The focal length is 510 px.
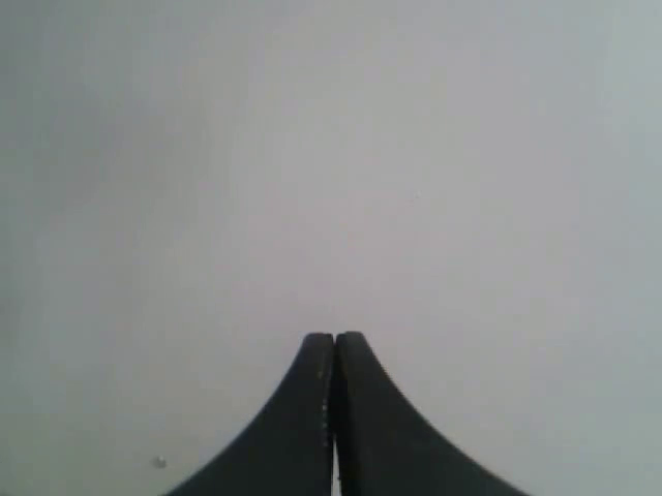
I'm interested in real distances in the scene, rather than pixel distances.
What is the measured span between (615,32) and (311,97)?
0.323 meters

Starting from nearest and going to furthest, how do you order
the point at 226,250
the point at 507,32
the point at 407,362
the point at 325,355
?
the point at 325,355, the point at 507,32, the point at 407,362, the point at 226,250

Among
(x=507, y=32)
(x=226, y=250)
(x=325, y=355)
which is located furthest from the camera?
(x=226, y=250)

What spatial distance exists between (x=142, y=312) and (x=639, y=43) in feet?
2.166

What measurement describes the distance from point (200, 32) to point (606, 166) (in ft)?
1.606

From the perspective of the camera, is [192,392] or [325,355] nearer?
[325,355]

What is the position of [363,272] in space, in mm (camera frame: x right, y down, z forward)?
(40, 52, 599)

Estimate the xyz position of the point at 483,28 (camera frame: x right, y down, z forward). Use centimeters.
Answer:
(16.4, -21.3, 54.7)

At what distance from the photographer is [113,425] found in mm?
731

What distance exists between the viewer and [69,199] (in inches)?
27.09

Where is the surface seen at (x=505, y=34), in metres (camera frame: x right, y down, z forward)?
(0.185, -0.204, 0.543)

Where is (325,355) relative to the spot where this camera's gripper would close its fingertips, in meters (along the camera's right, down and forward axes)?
(-0.002, -0.007, -0.016)

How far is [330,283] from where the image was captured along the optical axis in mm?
611

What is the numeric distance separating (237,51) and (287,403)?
1.966 ft

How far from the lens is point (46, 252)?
706mm

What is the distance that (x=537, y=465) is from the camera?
21.55 inches

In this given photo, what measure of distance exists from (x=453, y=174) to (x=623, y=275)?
0.649 ft

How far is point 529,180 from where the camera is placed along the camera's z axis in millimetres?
545

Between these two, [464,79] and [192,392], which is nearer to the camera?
[464,79]

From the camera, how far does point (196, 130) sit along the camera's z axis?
640mm

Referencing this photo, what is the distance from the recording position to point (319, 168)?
0.603m

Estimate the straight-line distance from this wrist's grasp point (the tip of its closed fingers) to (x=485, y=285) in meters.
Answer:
0.473

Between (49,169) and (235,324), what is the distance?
328 mm

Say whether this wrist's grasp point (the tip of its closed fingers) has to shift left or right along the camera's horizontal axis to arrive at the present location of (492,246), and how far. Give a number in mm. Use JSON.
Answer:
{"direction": "right", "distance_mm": 176}

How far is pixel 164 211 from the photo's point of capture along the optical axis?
0.659m

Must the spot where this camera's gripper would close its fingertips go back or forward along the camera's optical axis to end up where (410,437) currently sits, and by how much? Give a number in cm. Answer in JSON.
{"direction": "back", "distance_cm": 4.5}

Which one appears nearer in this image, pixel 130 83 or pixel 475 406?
pixel 475 406
